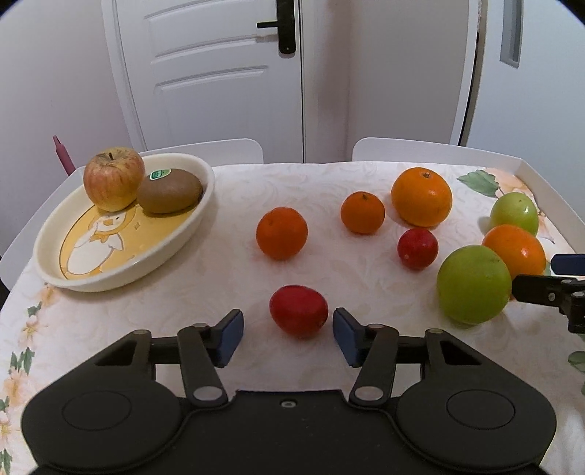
Q: Can you work out the 3D position of the kiwi relative to the camera? Please use x right, y down, z forward and give the numbers in inches.
A: -4.1, -2.2, 8.7
Q: Where is the apple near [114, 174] located with respect to the camera? Answer as x, y, z in inches, with axes x right, y down, z forward.
A: -6.6, -3.0, 8.5
